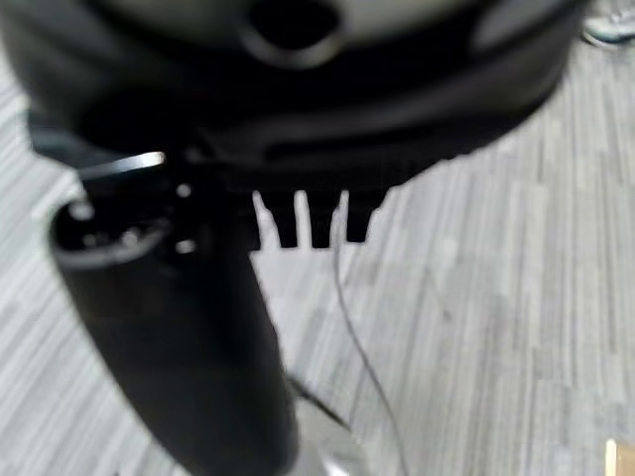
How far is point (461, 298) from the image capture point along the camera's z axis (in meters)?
0.756

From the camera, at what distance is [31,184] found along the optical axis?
3.121ft

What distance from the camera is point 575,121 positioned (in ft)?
3.199

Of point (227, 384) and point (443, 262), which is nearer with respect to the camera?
point (227, 384)

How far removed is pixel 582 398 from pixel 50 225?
3.060 feet

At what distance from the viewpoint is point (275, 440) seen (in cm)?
8.3

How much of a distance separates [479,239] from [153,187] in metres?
0.906

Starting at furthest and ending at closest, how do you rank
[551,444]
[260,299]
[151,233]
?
1. [551,444]
2. [260,299]
3. [151,233]

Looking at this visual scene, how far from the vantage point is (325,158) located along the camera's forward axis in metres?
0.058

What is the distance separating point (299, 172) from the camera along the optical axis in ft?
0.208

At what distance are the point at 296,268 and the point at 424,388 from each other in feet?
1.382

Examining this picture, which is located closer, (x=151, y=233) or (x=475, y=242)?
(x=151, y=233)

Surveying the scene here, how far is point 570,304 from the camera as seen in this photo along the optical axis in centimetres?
74.5

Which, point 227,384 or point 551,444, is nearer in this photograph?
point 227,384

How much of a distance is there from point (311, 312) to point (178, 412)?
71.0 centimetres

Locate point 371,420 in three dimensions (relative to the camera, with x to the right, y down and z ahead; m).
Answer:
(0.119, 0.372, 0.647)

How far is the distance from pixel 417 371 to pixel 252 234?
688mm

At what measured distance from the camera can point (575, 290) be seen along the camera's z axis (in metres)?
0.761

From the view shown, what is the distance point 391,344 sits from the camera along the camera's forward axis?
71.9 cm

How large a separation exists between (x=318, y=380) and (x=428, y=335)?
280mm

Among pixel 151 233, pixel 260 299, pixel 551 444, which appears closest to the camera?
pixel 151 233

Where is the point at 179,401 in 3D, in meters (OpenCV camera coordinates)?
(-0.030, 0.033, 0.066)

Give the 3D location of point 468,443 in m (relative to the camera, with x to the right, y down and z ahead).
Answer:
(0.316, 0.406, 0.623)
